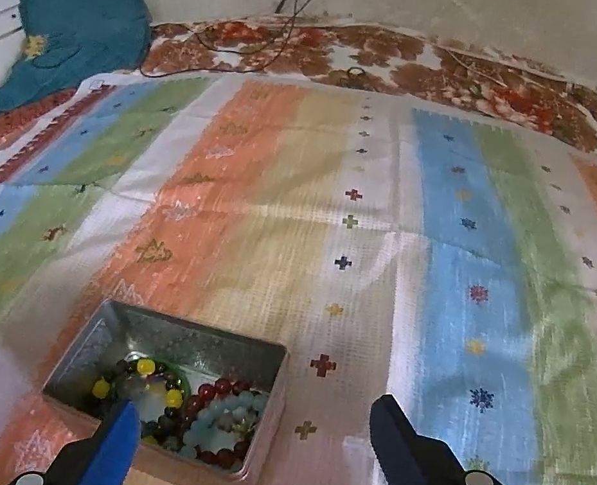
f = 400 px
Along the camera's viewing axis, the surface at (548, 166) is 599 mm out.
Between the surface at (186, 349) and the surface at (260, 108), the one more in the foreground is the surface at (186, 349).
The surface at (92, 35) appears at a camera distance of 823 mm.
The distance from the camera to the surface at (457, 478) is 73 mm.
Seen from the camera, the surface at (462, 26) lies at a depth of 856 mm.
